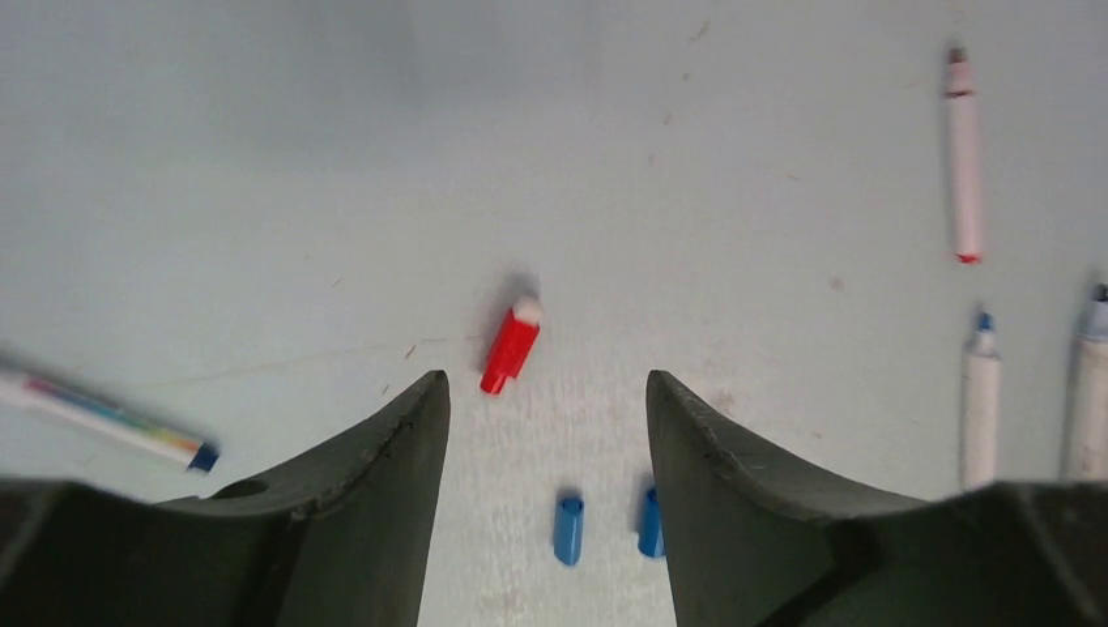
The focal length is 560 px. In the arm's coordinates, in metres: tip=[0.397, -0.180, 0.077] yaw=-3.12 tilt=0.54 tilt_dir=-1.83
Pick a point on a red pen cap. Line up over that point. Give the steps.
Red pen cap: pixel (510, 346)
Going straight down, the gripper lands at: (519, 294)
Gap right in the picture: about -0.004 m
Gap up in the picture: about -0.016 m
Picture right, in the arm's axes = (cos(yaw), sin(yaw)) = (cos(-3.12), sin(-3.12)) = (-1.000, -0.022)
Picture up, in the arm's axes = (-sin(yaw), cos(yaw)) = (0.022, -1.000)
Move = gap right * picture right + gap up * picture up = -0.004 * (-1.000, -0.022) + (-0.016) * (0.022, -1.000) = (0.004, 0.016) m
Target = tip + move = (0.397, -0.180) + (0.004, 0.016) = (0.401, -0.164) m
Distance to move = sqrt(0.004^2 + 0.016^2) = 0.016 m
Lined up already (within 0.02 m)? 0.016 < 0.02, so yes
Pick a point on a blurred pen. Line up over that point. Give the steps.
Blurred pen: pixel (105, 416)
Going straight down, the gripper lands at: (519, 294)
Gap right in the picture: about -0.151 m
Gap up in the picture: about -0.036 m
Picture right, in the arm's axes = (cos(yaw), sin(yaw)) = (cos(-3.12), sin(-3.12)) = (-1.000, -0.022)
Picture up, in the arm's axes = (-sin(yaw), cos(yaw)) = (0.022, -1.000)
Move = gap right * picture right + gap up * picture up = -0.151 * (-1.000, -0.022) + (-0.036) * (0.022, -1.000) = (0.150, 0.039) m
Target = tip + move = (0.397, -0.180) + (0.150, 0.039) = (0.547, -0.141) m
Distance to move = sqrt(0.150^2 + 0.039^2) = 0.155 m
Lined up already (within 0.02 m)? 0.155 >= 0.02, so no
